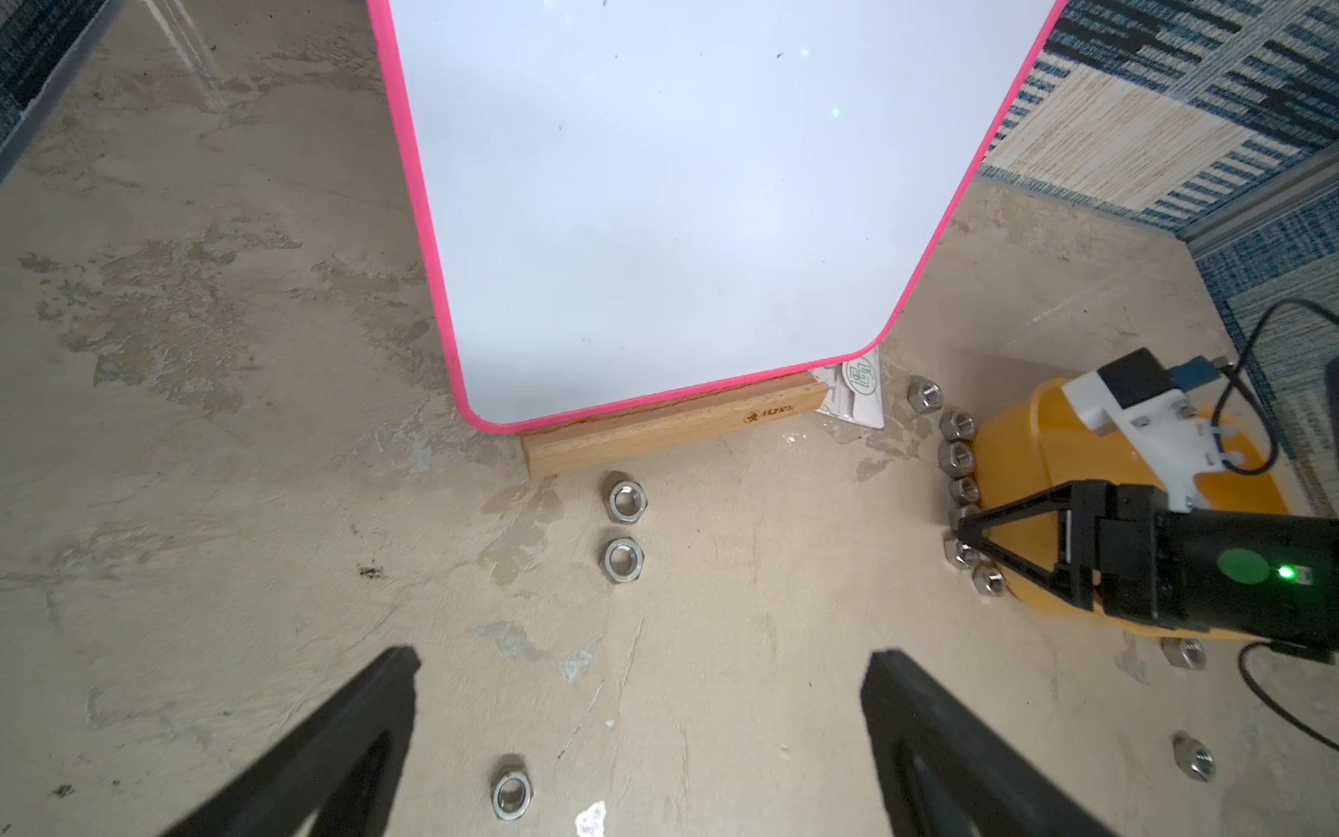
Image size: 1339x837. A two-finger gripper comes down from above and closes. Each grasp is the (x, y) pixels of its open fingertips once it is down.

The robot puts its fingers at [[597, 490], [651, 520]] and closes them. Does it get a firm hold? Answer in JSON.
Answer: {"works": true}

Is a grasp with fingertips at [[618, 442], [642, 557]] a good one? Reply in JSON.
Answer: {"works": false, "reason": "blocked"}

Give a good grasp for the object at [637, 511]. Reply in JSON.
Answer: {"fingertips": [[570, 487], [676, 522]]}

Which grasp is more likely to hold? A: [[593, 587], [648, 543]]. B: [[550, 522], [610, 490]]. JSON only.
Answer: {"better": "A", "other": "misses"}

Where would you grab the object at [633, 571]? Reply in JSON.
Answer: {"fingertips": [[584, 555], [653, 567]]}

